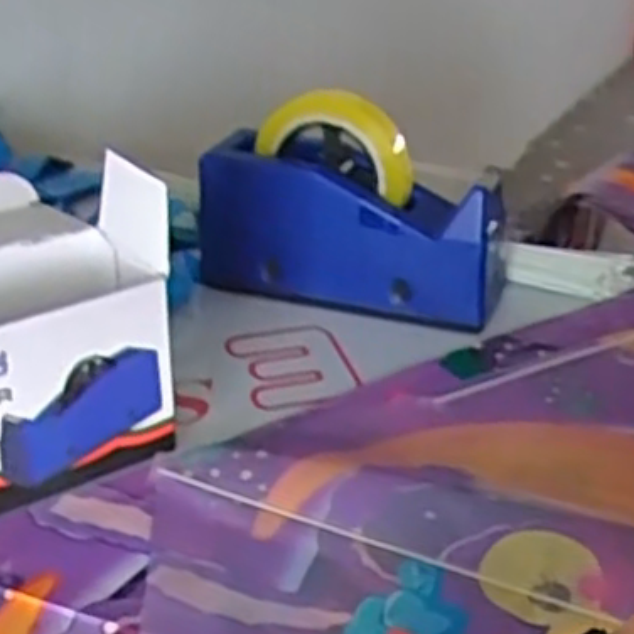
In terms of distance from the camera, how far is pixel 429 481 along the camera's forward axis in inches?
21.06

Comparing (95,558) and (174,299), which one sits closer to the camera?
(95,558)

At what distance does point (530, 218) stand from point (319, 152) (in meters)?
0.51

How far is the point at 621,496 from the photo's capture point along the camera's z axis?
21.30 inches

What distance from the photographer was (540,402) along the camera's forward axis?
2.050 ft

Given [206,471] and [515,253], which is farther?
[515,253]

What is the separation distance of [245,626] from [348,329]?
30.5 cm

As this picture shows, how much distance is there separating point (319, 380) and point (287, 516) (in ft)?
0.46

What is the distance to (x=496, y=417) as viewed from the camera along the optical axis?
0.61 m

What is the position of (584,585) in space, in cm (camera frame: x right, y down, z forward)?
(12.1, 12.2, 47.1)

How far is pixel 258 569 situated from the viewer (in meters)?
0.50

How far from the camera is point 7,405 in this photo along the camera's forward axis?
507mm

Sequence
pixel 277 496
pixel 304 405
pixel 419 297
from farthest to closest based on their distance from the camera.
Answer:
pixel 419 297
pixel 304 405
pixel 277 496

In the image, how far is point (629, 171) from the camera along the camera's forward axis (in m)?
1.10

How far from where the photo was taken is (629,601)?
0.46m

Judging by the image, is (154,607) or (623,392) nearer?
(154,607)

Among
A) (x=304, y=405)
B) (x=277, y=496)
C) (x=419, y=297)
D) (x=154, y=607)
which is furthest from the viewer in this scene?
(x=419, y=297)

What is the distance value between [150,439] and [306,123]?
0.851ft

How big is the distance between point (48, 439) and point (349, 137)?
30.5cm

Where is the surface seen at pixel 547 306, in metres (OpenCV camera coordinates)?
(0.169, -0.008, 0.772)

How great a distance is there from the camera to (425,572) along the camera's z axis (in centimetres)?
48.8

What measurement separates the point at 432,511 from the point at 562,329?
0.23 m

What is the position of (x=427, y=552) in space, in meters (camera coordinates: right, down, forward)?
(0.053, 0.112, 0.501)
